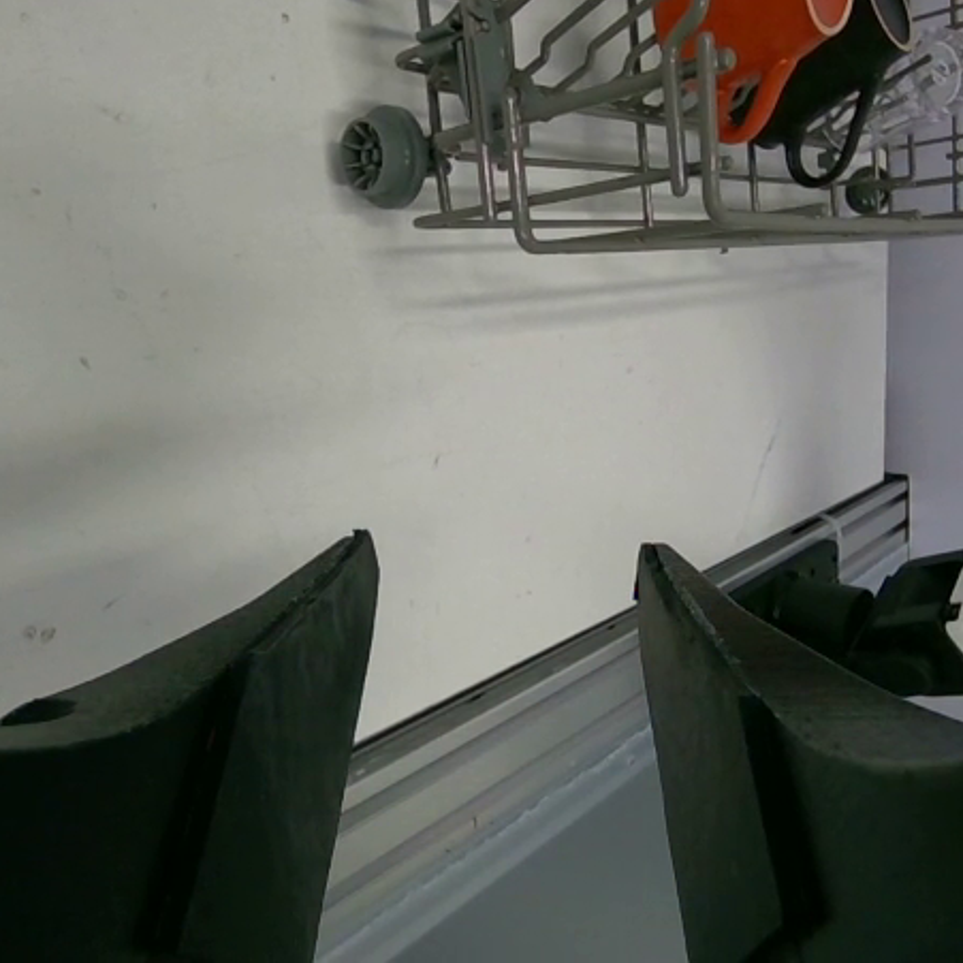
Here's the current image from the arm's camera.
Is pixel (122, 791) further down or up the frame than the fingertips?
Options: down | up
down
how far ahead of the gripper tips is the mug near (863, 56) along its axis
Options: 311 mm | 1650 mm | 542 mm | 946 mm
311 mm
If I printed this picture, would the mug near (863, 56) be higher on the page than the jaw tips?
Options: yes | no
yes
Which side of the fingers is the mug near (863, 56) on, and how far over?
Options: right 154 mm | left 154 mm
right 154 mm
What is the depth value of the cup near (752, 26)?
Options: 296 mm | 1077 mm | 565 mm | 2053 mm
296 mm
